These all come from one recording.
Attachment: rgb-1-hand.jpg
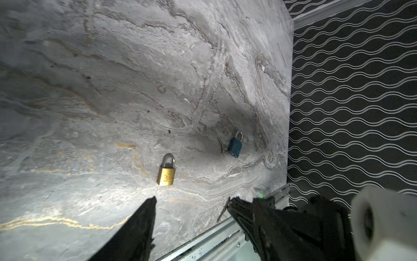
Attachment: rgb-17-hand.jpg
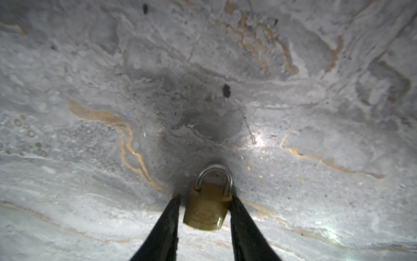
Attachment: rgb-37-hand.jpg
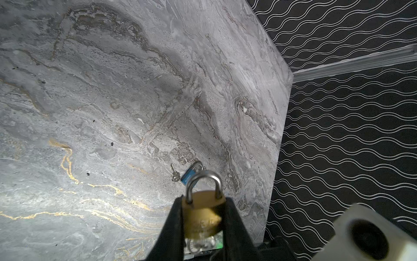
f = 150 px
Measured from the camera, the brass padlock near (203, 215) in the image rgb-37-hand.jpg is 2.9 inches away.
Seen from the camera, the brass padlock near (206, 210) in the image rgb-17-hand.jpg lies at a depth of 3.3 inches.
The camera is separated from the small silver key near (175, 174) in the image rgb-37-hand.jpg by 13.1 inches.
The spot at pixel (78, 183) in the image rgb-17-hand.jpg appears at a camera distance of 3.5 inches.
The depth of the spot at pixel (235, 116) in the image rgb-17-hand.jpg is 2.9 inches.
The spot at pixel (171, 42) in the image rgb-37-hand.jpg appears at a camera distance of 12.7 inches.
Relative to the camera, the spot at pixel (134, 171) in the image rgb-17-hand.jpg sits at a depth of 3.4 inches.
